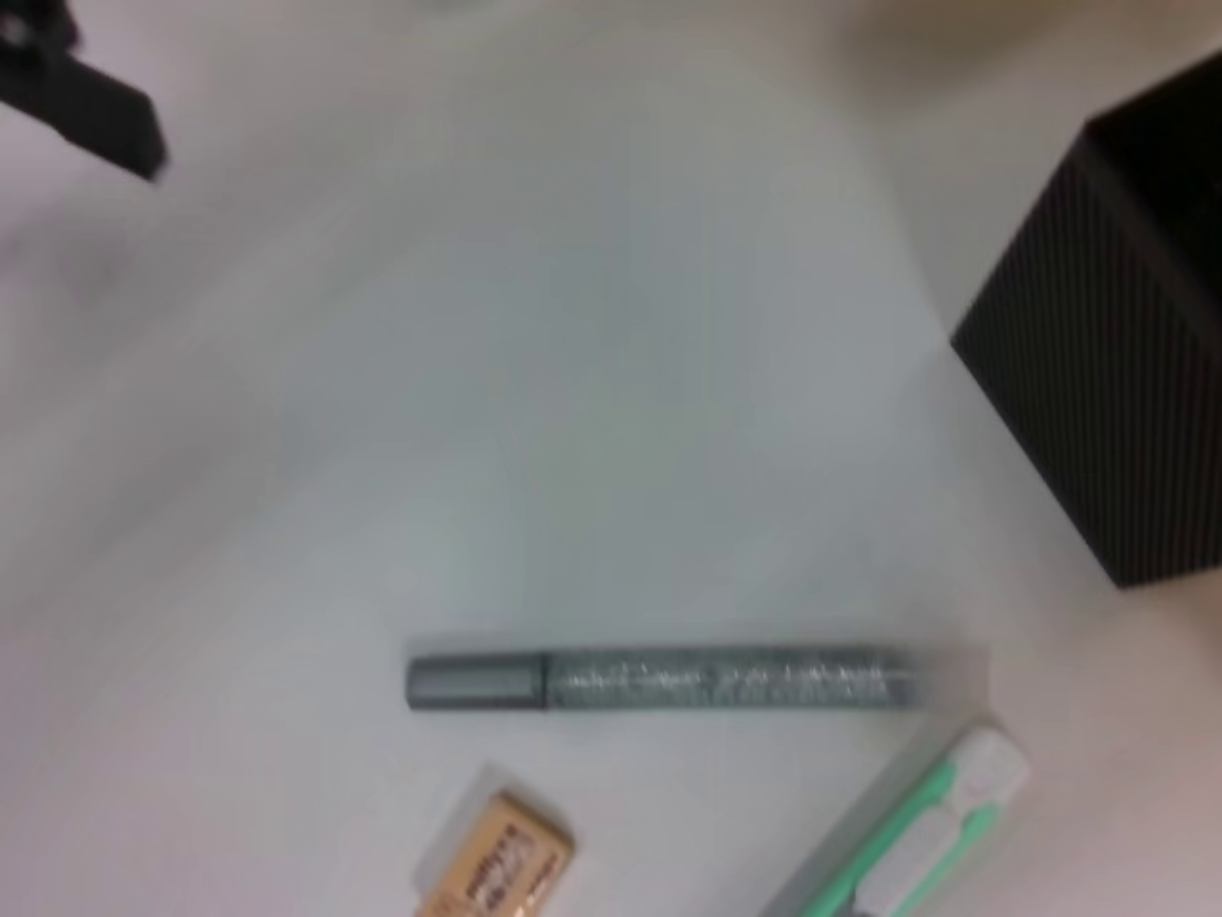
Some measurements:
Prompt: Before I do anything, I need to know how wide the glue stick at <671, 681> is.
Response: 1.4 centimeters

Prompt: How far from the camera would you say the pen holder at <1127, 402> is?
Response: 21.0 centimeters

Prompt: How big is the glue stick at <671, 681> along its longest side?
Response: 11.8 centimeters

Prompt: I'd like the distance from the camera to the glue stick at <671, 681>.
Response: 26.1 centimeters

